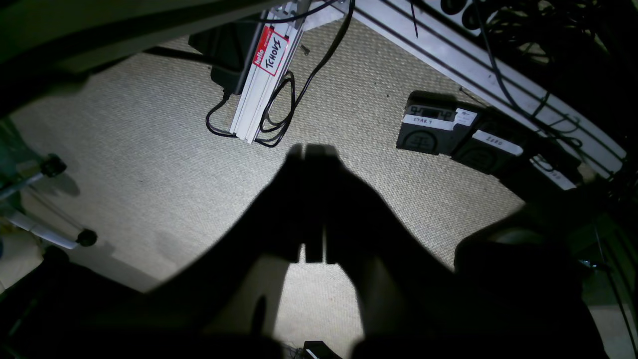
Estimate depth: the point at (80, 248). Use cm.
Its depth is about 132.8cm.

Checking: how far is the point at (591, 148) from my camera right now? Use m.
Somewhere near 0.479m.

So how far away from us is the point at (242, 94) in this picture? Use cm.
Roughly 56.7cm.

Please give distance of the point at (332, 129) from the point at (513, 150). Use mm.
I'd say 370mm.

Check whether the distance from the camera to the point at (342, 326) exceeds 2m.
no

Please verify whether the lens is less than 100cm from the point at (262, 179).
yes

